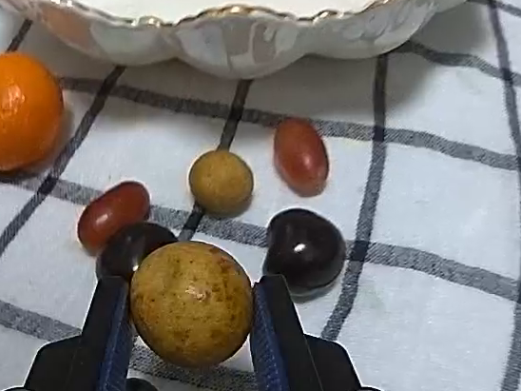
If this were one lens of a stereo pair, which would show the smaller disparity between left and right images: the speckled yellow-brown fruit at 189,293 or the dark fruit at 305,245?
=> the dark fruit
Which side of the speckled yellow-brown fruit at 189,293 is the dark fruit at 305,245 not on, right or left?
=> left
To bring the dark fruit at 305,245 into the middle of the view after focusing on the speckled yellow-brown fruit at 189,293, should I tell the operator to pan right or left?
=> right
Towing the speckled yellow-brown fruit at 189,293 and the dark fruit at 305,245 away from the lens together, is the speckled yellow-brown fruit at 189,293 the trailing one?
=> yes
